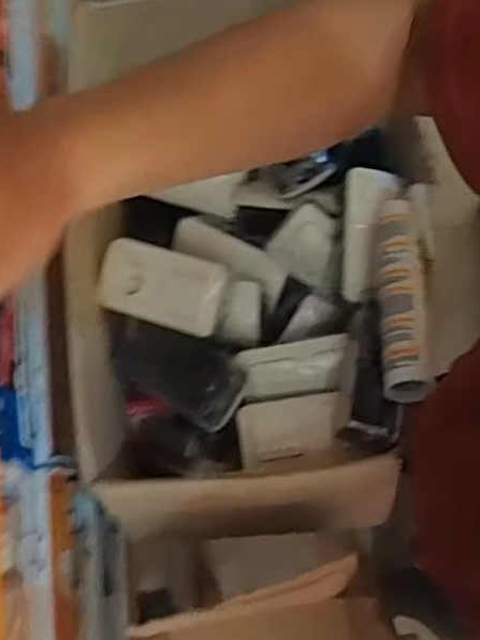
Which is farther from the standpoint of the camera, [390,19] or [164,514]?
[164,514]

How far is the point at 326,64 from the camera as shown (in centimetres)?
32.4

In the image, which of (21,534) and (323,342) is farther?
(323,342)

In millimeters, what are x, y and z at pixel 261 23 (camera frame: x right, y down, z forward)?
(11, -144, 329)

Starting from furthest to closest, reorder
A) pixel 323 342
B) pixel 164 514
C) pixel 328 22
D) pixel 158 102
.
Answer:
pixel 323 342, pixel 164 514, pixel 328 22, pixel 158 102

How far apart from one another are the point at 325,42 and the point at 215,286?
16.39 inches

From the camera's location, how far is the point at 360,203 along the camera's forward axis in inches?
28.65

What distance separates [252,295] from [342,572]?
0.319 m

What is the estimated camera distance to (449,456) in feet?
1.578

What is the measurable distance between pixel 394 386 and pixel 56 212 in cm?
40.9

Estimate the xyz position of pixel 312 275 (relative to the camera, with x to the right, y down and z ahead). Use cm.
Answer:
(8.8, -5.4, 79.9)

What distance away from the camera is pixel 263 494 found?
634 mm

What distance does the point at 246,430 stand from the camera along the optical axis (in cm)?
70.4

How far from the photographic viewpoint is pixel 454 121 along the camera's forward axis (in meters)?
0.353

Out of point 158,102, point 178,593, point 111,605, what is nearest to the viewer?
point 158,102

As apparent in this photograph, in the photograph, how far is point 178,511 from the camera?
66.0cm

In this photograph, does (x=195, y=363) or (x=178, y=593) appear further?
(x=178, y=593)

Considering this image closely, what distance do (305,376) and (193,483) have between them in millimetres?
193

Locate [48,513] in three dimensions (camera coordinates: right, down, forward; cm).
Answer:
(-20.4, 20.7, 69.6)

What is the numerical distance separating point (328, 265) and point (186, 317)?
0.188 m

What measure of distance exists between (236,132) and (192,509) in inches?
17.41

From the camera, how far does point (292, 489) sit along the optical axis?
2.060ft

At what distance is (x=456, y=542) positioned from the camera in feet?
1.674
